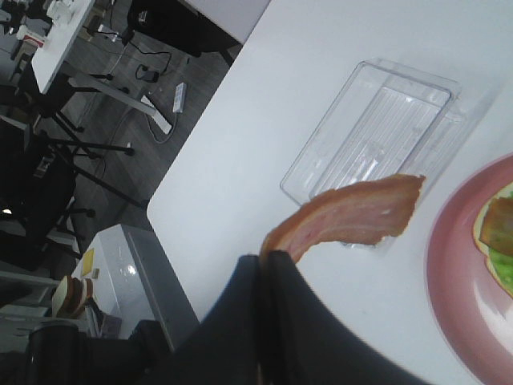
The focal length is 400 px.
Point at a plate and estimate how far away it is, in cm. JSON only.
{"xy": [473, 309], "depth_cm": 35.3}
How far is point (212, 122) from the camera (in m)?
0.775
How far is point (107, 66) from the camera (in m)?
3.928
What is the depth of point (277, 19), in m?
0.736
